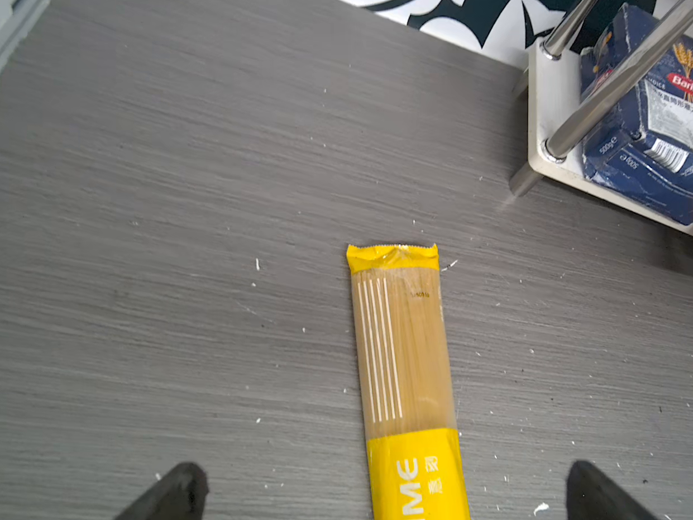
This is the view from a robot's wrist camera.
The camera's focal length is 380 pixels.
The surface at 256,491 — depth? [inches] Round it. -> 11 inches
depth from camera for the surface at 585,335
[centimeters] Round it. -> 37 centimeters
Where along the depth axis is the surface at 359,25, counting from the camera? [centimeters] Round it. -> 50 centimeters
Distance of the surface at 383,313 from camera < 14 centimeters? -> No
